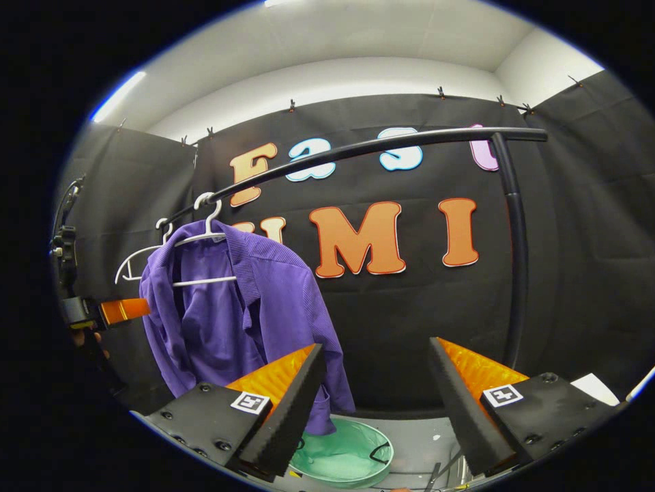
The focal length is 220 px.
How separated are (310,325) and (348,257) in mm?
482

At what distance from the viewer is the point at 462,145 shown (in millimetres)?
720

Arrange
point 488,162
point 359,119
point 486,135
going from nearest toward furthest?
point 486,135 < point 488,162 < point 359,119

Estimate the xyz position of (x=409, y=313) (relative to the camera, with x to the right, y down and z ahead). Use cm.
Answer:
(31.1, 30.1, 77.3)

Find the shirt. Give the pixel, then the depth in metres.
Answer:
[232, 314], 0.430 metres

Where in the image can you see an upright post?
[515,260]

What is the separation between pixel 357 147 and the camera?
0.757 feet

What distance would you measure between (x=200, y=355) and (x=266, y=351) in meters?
0.19

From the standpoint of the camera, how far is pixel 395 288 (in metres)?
0.80

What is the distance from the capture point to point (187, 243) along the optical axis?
0.41 m

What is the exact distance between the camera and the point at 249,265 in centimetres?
40.9

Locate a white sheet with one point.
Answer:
(590, 389)

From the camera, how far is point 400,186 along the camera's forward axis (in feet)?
2.66

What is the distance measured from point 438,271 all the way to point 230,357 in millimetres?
756

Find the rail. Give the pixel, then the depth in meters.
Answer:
[375, 147], 0.222 meters

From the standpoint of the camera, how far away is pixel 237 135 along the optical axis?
3.291 ft

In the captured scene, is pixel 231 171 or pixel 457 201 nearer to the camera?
pixel 457 201

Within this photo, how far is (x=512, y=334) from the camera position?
0.499 feet

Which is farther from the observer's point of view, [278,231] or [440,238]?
[278,231]

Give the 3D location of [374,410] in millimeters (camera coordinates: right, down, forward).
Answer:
(189, 975, 816)

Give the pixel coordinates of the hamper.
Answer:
[344, 454]

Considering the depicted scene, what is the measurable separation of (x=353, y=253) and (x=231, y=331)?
1.857ft
